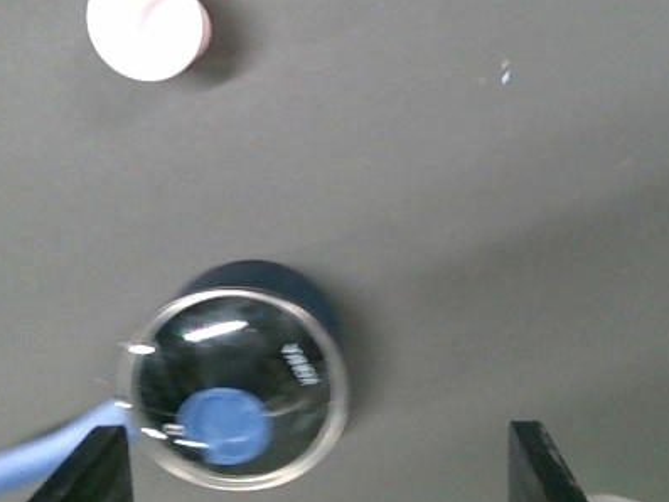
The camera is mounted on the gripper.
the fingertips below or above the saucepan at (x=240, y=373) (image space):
below
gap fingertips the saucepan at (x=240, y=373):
35 cm
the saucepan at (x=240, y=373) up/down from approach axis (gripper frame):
8 cm down
